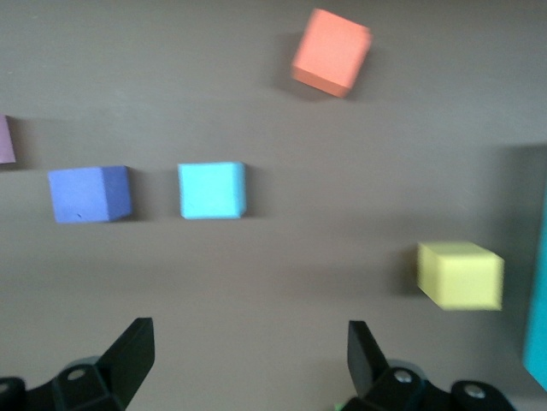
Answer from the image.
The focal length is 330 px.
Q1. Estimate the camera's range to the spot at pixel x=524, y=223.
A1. 0.409 m.

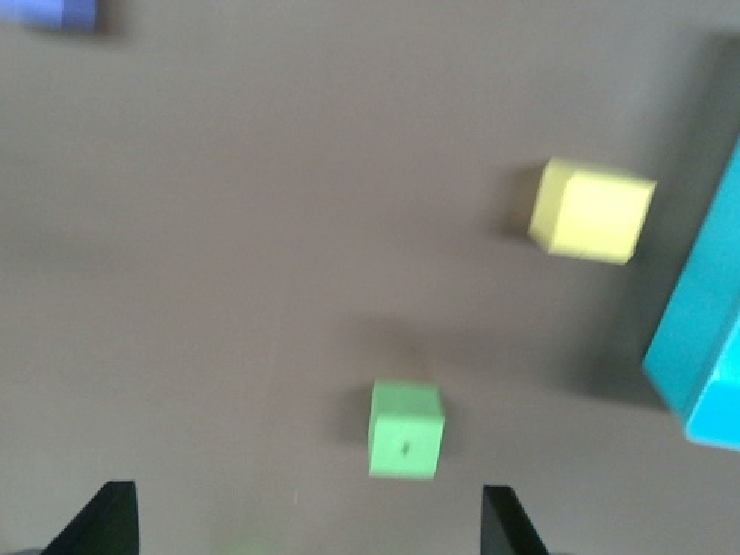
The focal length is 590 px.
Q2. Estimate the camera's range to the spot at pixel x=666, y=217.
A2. 0.511 m.

